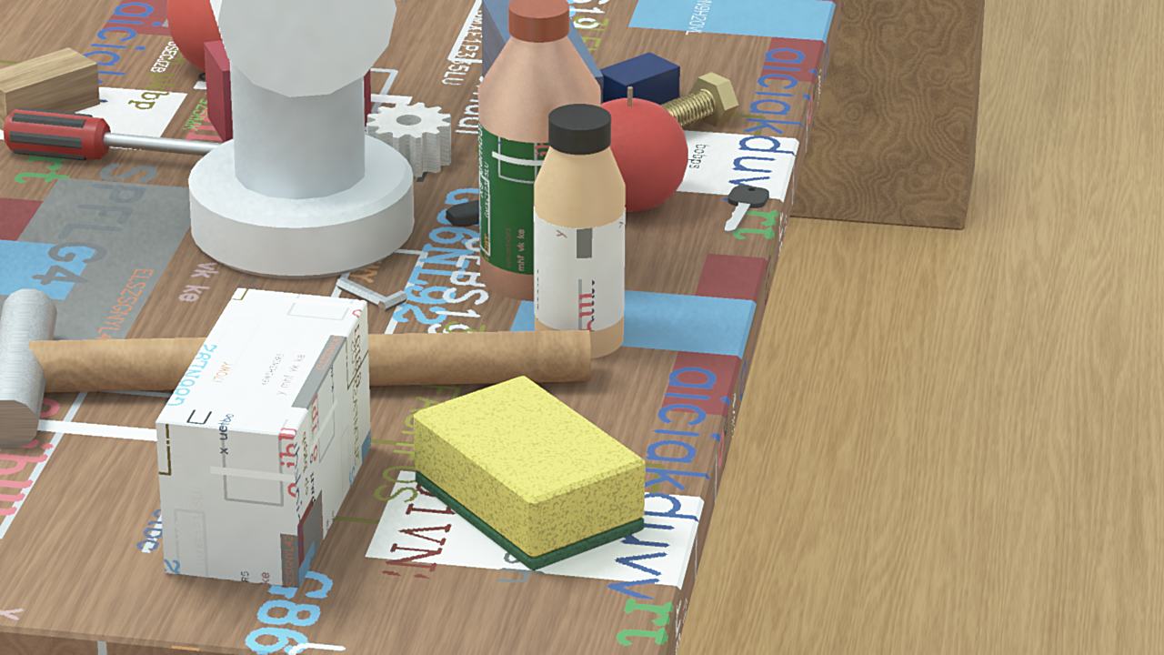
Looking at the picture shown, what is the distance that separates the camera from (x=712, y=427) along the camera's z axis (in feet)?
5.52

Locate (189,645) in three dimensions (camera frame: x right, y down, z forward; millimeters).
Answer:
(-166, 135, 1517)

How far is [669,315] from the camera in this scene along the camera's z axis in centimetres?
177.9

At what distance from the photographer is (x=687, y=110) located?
6.411 feet

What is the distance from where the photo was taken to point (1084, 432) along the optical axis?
3244 millimetres

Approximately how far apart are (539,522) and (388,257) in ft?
1.02

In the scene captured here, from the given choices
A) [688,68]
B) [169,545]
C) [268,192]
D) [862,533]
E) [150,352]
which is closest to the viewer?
[169,545]

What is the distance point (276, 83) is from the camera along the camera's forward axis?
69.48 inches

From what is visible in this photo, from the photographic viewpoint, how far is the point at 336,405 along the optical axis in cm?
159.0

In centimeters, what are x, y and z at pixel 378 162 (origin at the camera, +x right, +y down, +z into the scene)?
(-10.5, -8.5, 185.2)

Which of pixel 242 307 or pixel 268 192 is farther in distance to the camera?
pixel 268 192

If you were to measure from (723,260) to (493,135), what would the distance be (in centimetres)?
15.0

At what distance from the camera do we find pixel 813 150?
3583 mm

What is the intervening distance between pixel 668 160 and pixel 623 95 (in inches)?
4.90

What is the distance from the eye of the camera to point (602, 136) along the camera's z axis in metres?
1.70

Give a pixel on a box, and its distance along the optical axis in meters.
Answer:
[265, 438], 1.522 meters

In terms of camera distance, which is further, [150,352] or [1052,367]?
[1052,367]

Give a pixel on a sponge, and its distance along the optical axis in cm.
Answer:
(529, 472), 157.1 cm

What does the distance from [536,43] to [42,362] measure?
285mm
